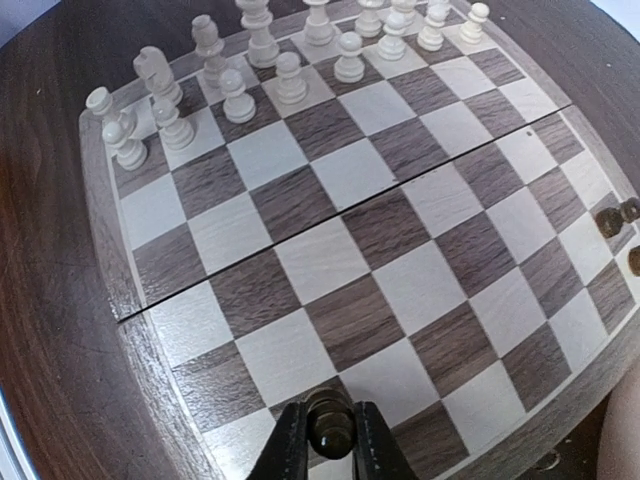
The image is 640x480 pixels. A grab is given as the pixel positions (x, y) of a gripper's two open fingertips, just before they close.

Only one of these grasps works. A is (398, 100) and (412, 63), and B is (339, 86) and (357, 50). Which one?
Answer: B

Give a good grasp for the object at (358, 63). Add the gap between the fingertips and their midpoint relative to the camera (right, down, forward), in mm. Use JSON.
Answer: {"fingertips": [[308, 59], [390, 77]], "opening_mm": 45, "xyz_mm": [13, -90, 164]}

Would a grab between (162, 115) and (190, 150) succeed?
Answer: Yes

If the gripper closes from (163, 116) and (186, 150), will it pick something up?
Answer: Yes

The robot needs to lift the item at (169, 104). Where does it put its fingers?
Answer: [[150, 152], [206, 113]]

